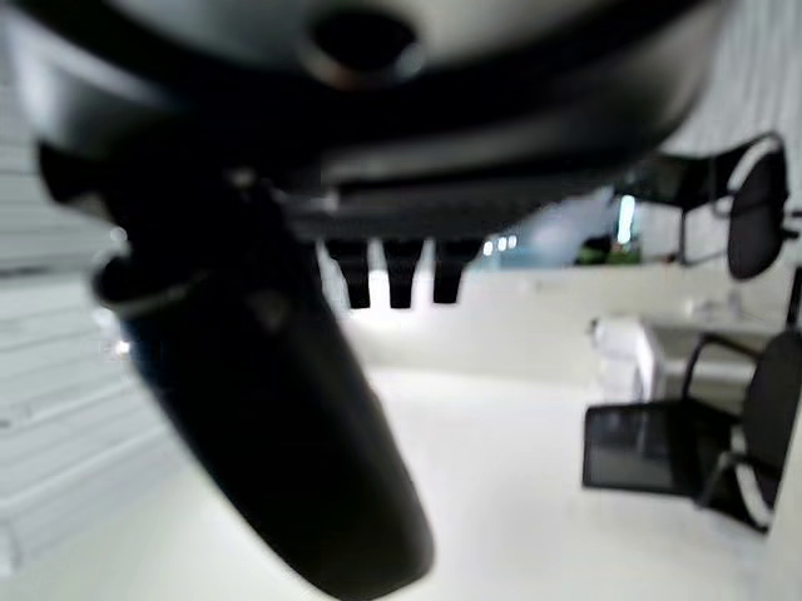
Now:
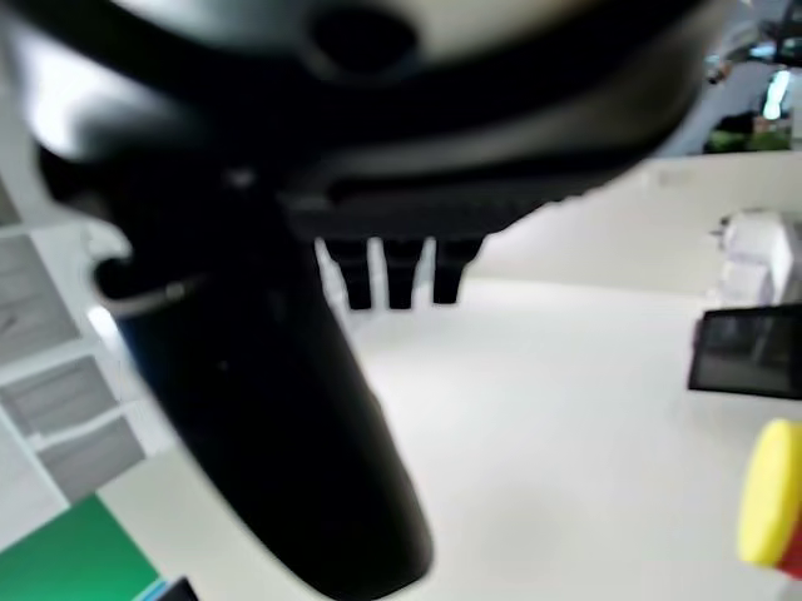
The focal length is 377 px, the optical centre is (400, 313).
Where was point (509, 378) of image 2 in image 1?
hidden
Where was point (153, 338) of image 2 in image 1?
on the gripper
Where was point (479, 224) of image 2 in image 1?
on the gripper
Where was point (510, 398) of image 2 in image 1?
hidden
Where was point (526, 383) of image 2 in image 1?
hidden
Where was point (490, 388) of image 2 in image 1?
hidden
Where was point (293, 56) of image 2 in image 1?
on the gripper
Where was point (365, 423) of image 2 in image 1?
on the gripper
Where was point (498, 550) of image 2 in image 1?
out of view
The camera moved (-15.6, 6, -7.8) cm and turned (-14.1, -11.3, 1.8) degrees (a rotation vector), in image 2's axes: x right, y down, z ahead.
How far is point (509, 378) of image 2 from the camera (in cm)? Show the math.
Match in image 1: hidden, so can't triangulate
Depth by eye ≈ 110.6 cm
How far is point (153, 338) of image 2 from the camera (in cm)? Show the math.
Match in image 1: it moves with the camera, so can't triangulate
Depth by eye ≈ 5.0 cm
